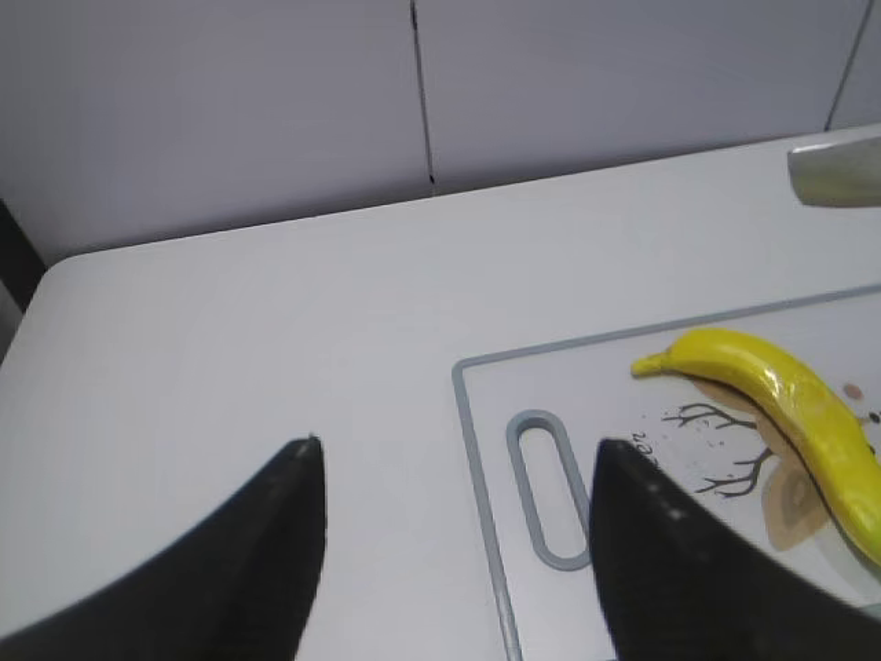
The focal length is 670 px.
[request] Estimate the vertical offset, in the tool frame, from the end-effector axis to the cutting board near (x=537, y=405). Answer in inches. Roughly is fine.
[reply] down by 6 in
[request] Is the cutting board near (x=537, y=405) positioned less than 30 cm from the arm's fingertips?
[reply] no
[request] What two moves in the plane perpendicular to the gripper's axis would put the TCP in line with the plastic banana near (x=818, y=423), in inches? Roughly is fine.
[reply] right by 9 in, down by 5 in
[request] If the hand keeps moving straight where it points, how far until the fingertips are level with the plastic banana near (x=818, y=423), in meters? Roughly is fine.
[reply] 0.26 m
